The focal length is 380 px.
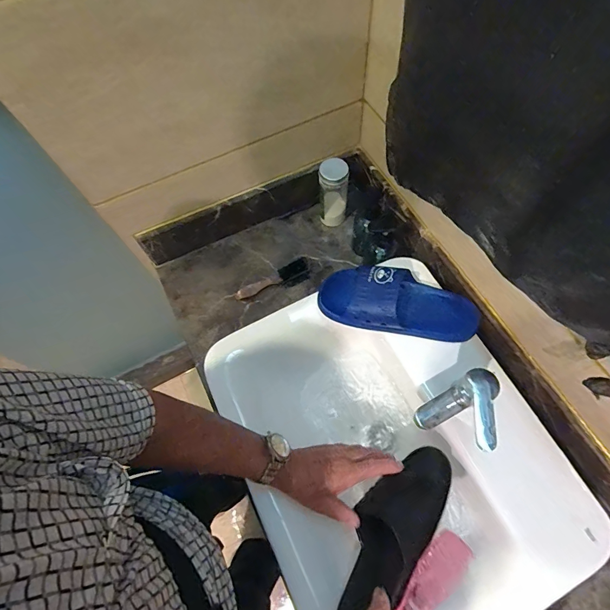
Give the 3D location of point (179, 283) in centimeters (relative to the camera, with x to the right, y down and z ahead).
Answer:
(-26.6, -4.6, 81.4)

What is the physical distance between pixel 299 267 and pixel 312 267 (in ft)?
0.096

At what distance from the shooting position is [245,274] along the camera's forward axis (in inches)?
32.79

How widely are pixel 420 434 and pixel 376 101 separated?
62.9 cm

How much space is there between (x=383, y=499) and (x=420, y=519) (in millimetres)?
57

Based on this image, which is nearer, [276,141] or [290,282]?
[276,141]

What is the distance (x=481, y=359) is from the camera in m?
0.633

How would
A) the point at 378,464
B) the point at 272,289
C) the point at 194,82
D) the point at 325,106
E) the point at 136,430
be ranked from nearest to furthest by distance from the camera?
the point at 136,430 < the point at 378,464 < the point at 194,82 < the point at 325,106 < the point at 272,289

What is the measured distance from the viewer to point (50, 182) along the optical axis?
1.911ft

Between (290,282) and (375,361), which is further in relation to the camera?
(290,282)

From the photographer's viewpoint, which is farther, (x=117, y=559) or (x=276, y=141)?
(x=276, y=141)

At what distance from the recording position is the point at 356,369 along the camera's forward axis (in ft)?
2.373

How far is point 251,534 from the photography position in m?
1.212

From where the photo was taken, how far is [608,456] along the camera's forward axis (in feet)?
1.857

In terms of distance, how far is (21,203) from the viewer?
58.8 cm

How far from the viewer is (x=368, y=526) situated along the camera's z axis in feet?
1.780

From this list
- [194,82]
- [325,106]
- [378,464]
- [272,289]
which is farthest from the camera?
[272,289]

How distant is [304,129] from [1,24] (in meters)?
0.459

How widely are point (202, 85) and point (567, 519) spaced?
0.868 meters

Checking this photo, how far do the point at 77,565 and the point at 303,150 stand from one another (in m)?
0.729

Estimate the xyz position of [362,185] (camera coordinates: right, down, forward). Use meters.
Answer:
(0.122, -0.256, 0.820)

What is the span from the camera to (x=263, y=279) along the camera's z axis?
0.808 m

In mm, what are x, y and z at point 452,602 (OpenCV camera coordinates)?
(202, 409, 529)
